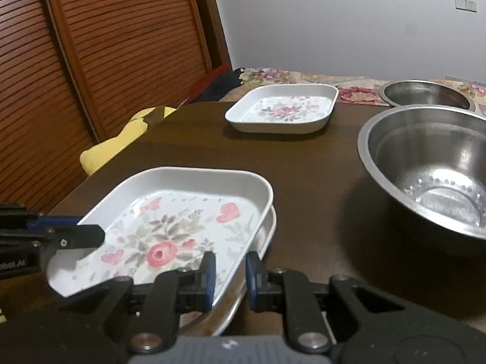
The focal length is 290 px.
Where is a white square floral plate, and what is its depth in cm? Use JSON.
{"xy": [284, 108], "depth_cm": 39.6}
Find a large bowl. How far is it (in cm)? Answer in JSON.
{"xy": [454, 167], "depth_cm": 20.4}
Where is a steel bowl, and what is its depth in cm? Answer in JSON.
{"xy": [405, 92], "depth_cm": 31.0}
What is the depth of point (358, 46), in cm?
167.5
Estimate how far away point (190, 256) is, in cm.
16.3
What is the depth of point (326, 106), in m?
0.372
